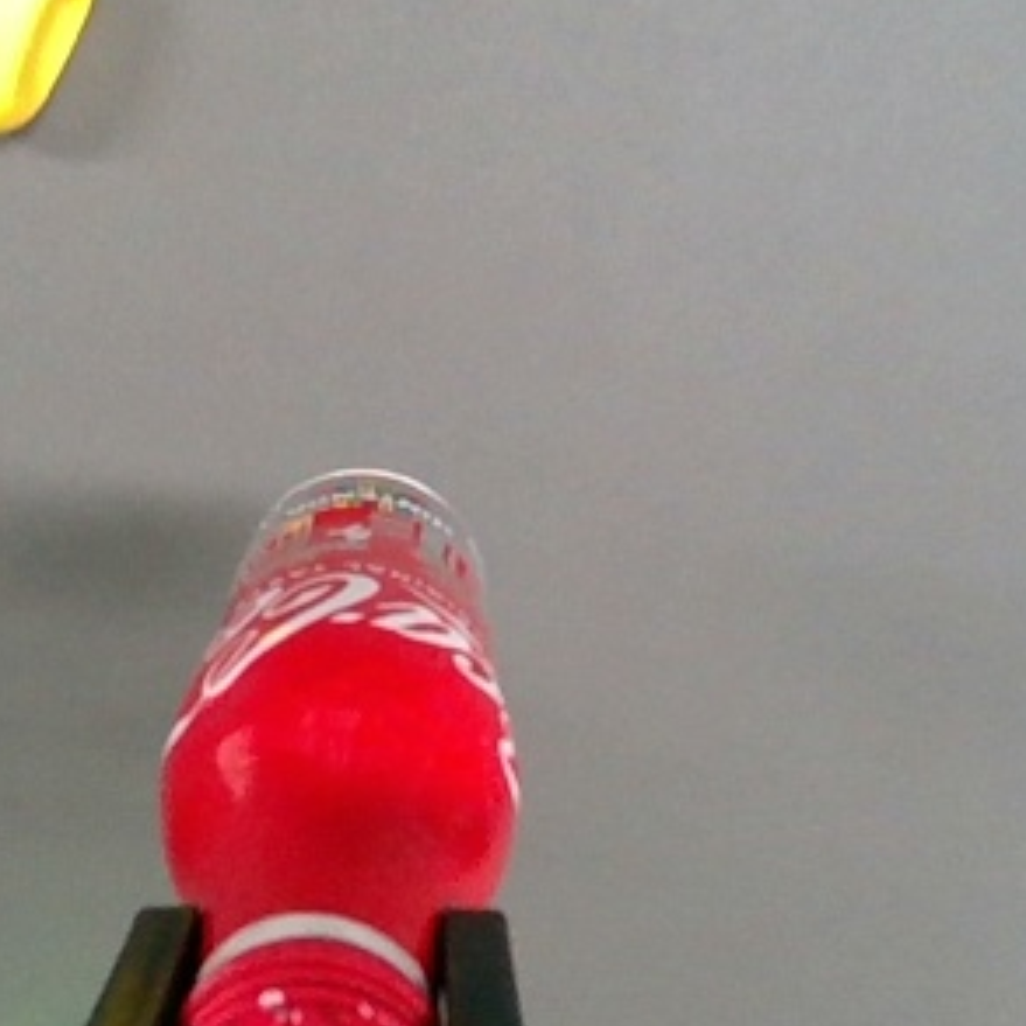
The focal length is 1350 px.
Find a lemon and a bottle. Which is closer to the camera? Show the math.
Lemon: at (12, 5), depth ~ 43.3 cm
Bottle: at (330, 877), depth ~ 14.8 cm
Comparison: 14.8 < 43.3
Answer: bottle
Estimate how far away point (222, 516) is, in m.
0.536
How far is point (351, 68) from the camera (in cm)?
48.6
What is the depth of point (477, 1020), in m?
0.122
